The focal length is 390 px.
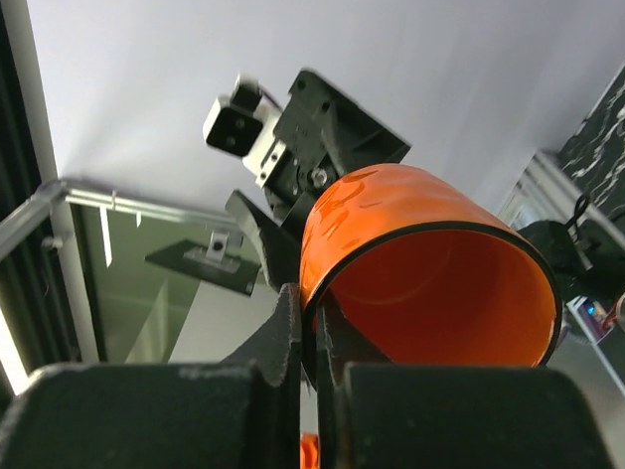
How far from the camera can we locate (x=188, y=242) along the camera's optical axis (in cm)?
89.3

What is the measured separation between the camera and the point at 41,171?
8.255 feet

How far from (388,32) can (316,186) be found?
0.43 meters

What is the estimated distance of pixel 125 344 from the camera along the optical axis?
12.041ft

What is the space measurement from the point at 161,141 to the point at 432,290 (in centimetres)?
70.3

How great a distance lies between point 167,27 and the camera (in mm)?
632

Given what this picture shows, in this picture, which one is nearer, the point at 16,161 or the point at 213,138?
the point at 213,138

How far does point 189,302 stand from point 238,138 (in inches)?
126.10

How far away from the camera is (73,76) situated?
27.05 inches

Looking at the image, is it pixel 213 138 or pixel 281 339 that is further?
pixel 213 138

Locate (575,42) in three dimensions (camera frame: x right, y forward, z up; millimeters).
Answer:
(420, 615, 307)

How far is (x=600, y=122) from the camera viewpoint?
1.937 ft

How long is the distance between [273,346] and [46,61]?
2.666ft

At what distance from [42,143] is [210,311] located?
1461 millimetres

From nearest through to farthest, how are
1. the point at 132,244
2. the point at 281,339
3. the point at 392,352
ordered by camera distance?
the point at 281,339, the point at 392,352, the point at 132,244

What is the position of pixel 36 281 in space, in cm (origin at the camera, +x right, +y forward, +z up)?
(-192.8, 269.3, -32.9)

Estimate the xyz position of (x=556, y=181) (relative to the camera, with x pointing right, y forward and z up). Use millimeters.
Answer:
(418, 658, 91)

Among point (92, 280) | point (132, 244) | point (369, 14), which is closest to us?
point (369, 14)

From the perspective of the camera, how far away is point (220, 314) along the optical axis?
2.45m

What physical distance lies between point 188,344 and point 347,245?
2.34 meters

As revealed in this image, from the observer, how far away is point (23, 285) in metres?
2.59

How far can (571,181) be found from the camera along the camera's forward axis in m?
0.62

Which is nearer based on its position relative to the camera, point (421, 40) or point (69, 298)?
point (421, 40)
